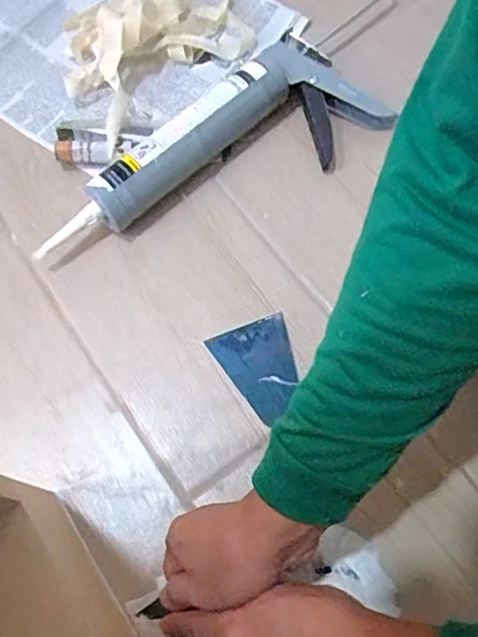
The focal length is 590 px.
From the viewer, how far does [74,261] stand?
58.8cm

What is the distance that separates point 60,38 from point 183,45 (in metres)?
0.146

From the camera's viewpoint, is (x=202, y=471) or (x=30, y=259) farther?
(x=30, y=259)

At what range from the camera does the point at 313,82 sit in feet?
2.048

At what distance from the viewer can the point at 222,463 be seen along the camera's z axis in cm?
49.7

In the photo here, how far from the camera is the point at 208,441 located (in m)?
0.504

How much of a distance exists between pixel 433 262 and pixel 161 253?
32.3 cm

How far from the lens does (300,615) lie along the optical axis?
0.347 metres

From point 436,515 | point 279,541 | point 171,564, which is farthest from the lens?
point 436,515

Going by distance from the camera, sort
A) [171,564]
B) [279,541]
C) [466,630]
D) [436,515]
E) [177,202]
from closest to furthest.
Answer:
[466,630]
[279,541]
[171,564]
[436,515]
[177,202]

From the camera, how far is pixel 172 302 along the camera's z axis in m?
0.557

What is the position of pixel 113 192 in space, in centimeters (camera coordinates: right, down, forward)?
(-11.8, -11.8, 55.4)

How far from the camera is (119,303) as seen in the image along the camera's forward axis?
564 mm

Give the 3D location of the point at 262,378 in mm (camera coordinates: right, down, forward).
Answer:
(21, 54, 524)

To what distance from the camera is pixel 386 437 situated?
34.4 centimetres

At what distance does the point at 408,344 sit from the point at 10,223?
17.29 inches

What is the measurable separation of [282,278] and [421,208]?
26.0 cm

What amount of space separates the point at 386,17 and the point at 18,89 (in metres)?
0.427

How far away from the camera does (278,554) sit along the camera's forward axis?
1.208ft

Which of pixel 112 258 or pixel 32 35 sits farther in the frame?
pixel 32 35

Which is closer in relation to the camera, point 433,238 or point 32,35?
point 433,238

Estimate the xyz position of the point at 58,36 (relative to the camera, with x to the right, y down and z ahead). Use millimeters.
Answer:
(-209, -326, 689)

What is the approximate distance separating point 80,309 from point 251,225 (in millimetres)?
186
